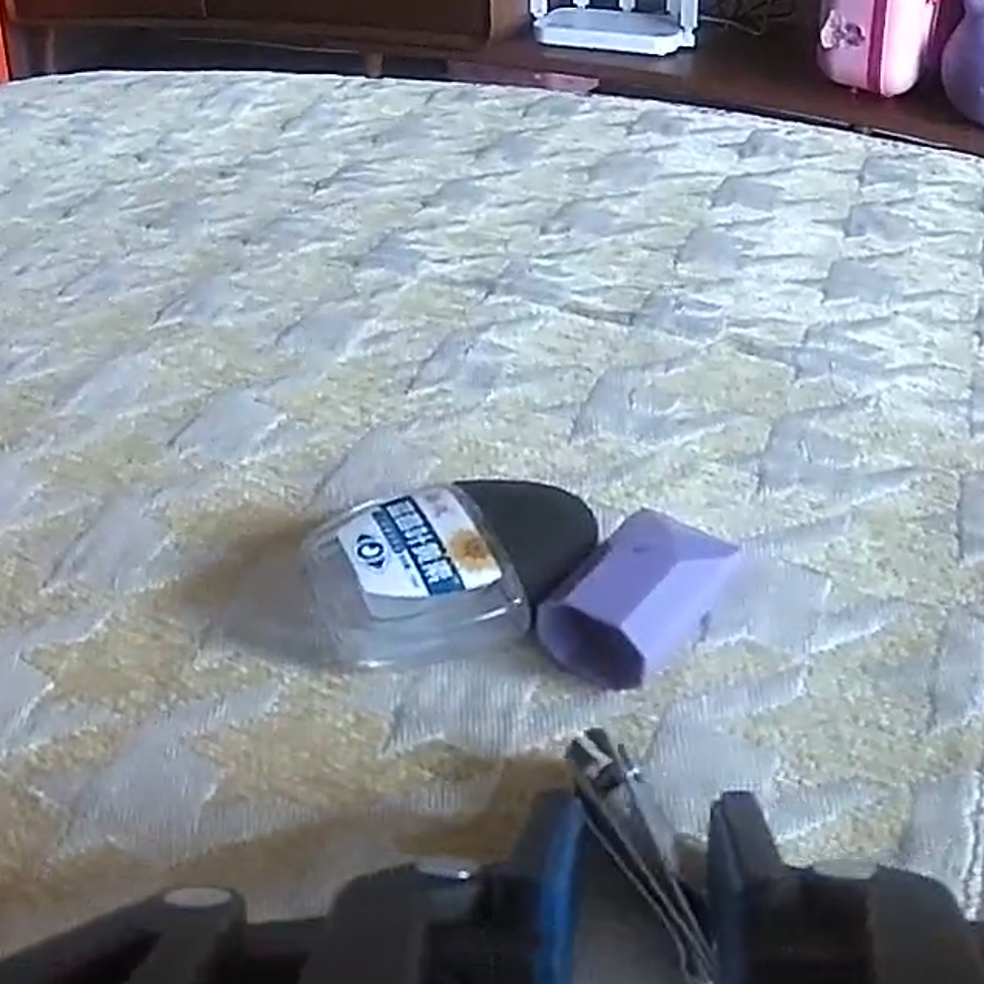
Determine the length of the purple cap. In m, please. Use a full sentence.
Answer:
Measured along its longest side, the purple cap is about 0.035 meters.
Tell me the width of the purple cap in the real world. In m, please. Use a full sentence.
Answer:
The purple cap measures 0.022 meters across.
